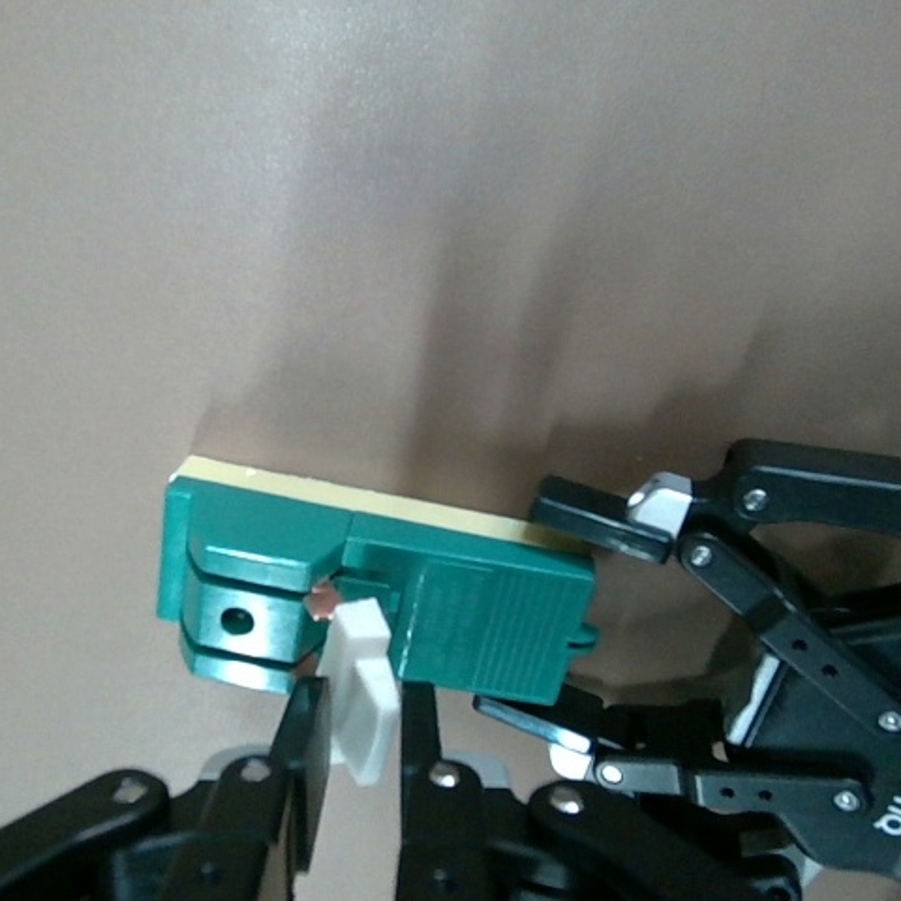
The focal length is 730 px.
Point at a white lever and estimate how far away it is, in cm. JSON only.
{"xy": [359, 691], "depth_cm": 15.5}
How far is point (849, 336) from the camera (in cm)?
19.3
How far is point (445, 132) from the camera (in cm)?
18.3
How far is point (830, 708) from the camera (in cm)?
18.2
